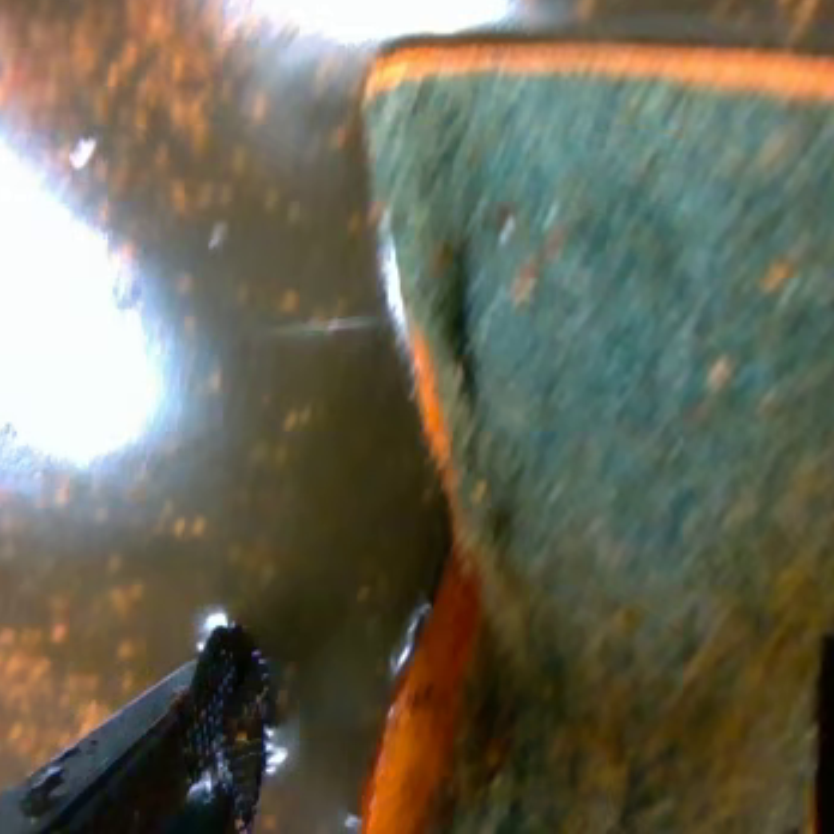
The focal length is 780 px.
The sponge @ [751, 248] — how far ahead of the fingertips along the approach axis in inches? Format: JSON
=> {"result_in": 0.4}
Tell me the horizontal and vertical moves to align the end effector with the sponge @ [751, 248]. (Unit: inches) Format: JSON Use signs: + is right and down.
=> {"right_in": 1.0, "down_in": -2.0}
